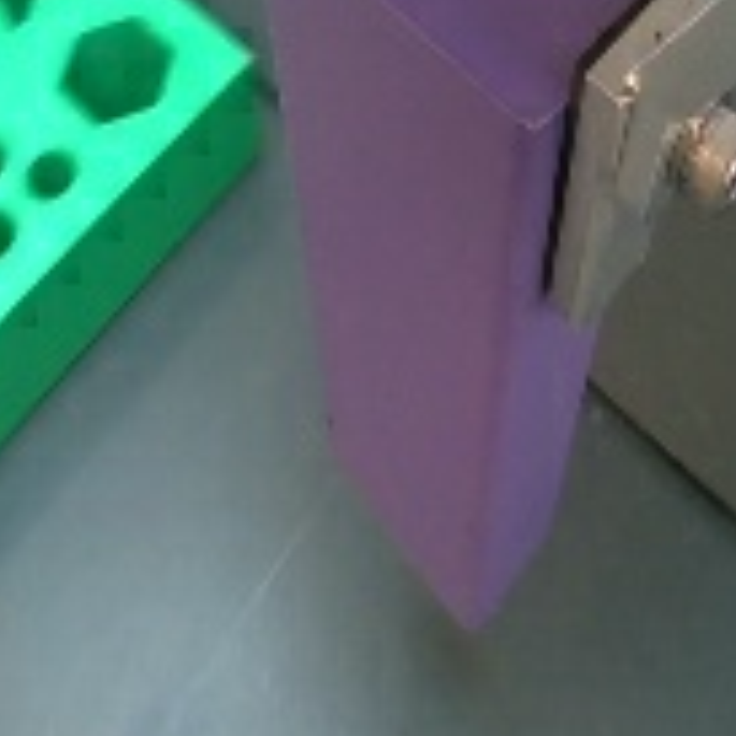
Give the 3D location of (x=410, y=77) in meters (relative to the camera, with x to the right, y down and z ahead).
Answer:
(0.006, -0.033, 0.123)

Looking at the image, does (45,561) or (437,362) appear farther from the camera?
(45,561)

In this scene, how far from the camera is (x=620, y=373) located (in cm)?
36.2

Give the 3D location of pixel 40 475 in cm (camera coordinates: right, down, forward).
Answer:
(-13.7, 3.3, 36.2)

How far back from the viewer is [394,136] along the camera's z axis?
0.136 meters

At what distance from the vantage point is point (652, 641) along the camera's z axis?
333 millimetres

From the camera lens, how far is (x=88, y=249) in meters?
0.355

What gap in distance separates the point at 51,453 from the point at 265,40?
0.619ft

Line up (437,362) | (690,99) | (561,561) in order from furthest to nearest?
1. (561,561)
2. (437,362)
3. (690,99)

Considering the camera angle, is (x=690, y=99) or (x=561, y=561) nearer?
(x=690, y=99)

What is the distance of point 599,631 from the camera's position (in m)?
0.335

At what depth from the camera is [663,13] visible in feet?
0.339

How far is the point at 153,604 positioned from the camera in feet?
1.119

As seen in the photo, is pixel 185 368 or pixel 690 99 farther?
pixel 185 368

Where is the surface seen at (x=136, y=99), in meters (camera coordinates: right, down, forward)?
(-0.117, -0.103, 0.425)

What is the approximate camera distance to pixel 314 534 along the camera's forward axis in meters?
0.352

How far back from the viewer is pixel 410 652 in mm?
333

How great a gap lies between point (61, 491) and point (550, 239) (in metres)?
0.281

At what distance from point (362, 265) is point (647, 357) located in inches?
8.75

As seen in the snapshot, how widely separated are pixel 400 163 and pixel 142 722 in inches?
9.47

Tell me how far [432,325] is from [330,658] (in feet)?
0.642

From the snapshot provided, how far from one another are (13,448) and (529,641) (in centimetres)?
22.4

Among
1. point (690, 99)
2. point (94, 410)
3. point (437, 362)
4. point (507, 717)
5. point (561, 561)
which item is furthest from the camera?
point (94, 410)
